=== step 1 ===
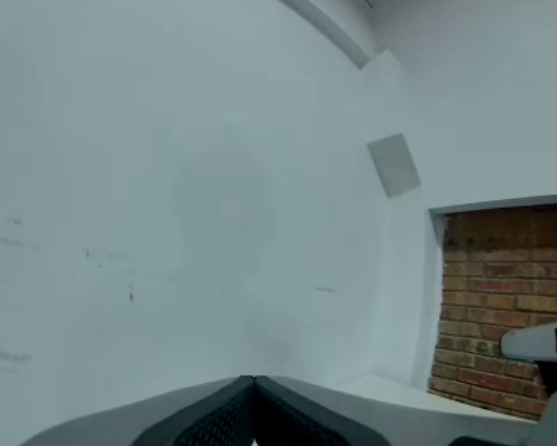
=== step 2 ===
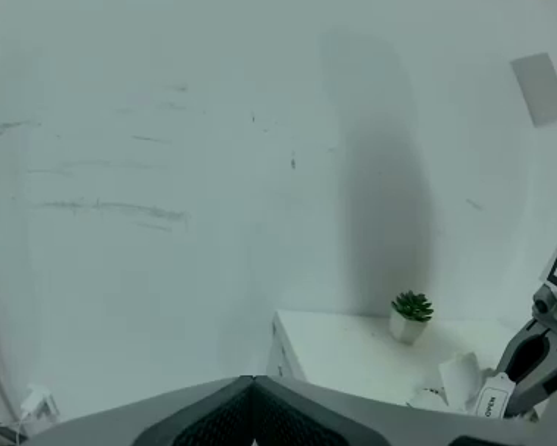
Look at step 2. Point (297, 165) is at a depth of 14.4 inches.
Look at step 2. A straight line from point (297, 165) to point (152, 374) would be 18.4 inches long.
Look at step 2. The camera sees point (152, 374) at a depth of 12.5 inches.
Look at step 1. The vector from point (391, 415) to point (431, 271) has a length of 34.8 inches.
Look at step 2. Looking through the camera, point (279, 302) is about 14.5 inches away.
